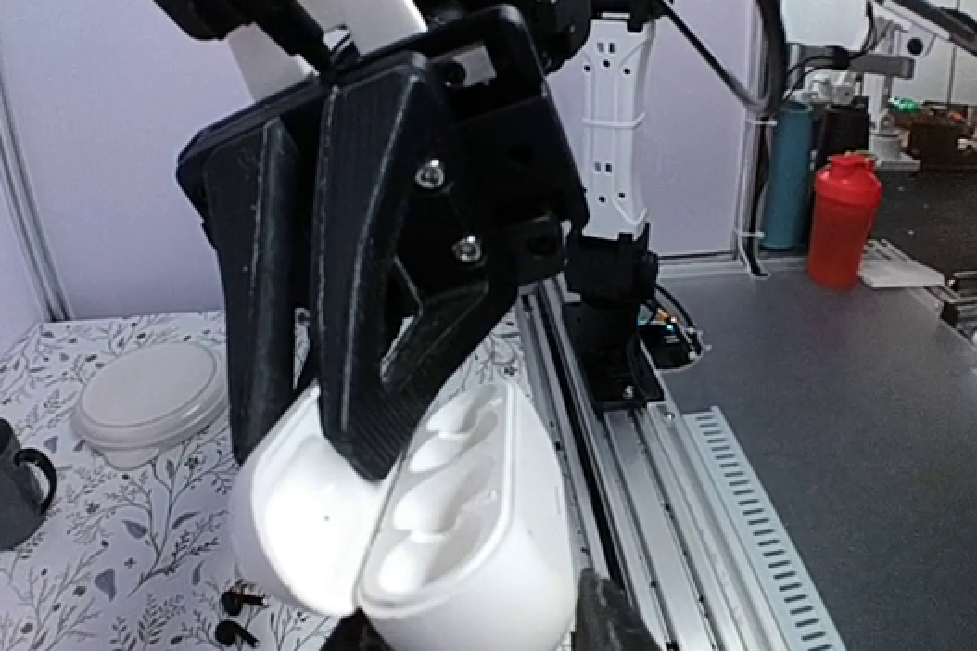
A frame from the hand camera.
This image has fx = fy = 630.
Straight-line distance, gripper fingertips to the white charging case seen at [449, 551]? 26 mm.
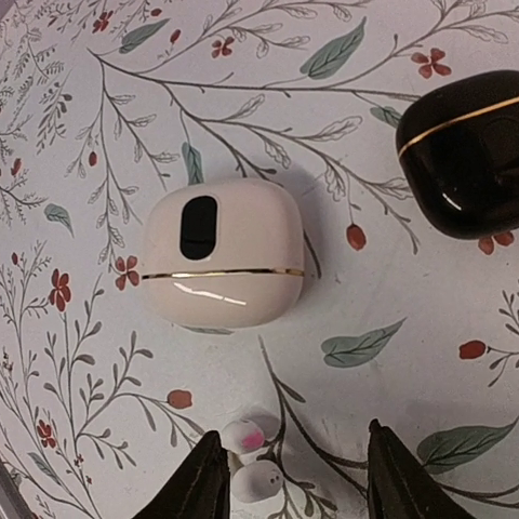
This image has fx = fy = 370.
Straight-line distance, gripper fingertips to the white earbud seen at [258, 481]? 25 mm.
